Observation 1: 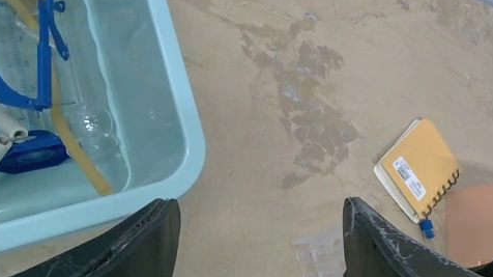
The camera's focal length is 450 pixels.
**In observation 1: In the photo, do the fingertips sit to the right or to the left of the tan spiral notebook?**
left

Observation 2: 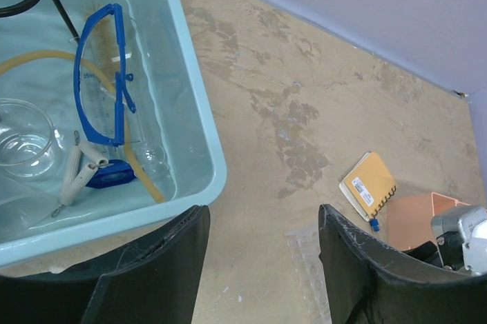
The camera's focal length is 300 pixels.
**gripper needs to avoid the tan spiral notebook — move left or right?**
left

